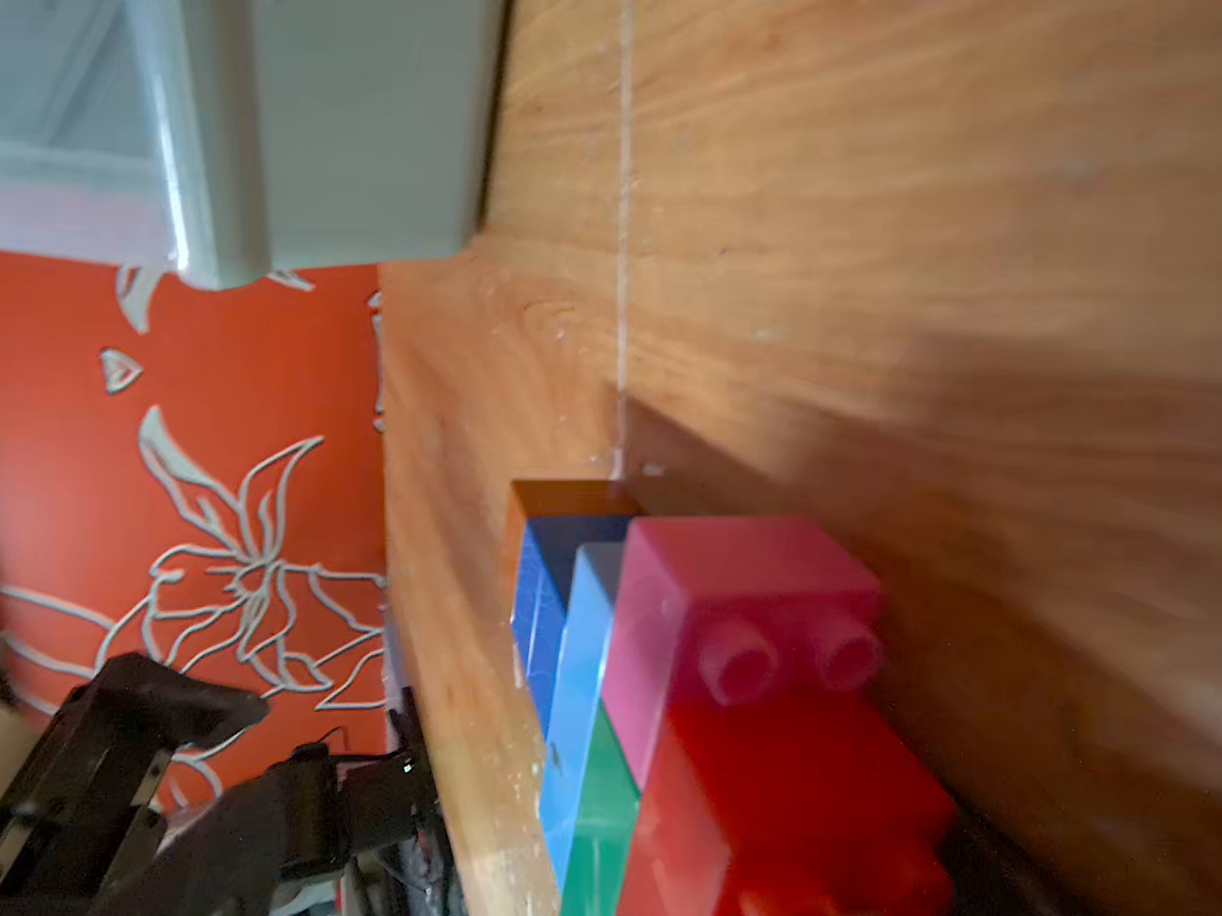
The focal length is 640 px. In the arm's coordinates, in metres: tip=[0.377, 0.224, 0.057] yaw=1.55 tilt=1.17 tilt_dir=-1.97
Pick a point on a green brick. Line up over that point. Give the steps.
Green brick: at (582, 895)
Spot straight below the gripper: (606, 806)
Gap right in the picture ~ -0.007 m
Gap up in the picture ~ -0.018 m
Picture right, in the arm's axes = (cos(yaw), sin(yaw)) = (cos(1.55), sin(1.55)) = (0.021, 1.000)
Picture up, in the arm's axes = (-sin(yaw), cos(yaw)) = (-1.000, 0.021)
Move = gap right * picture right + gap up * picture up = -0.007 * (0.021, 1.000) + (-0.018) * (-1.000, 0.021) = (0.018, -0.007) m
Goal = tip + move = (0.377, 0.224) + (0.018, -0.007) = (0.395, 0.217) m
Distance to move = sqrt(0.018**2 + (-0.007)**2) = 0.019 m
Already lined up (within 0.02 m)? 0.019 < 0.02, so yes
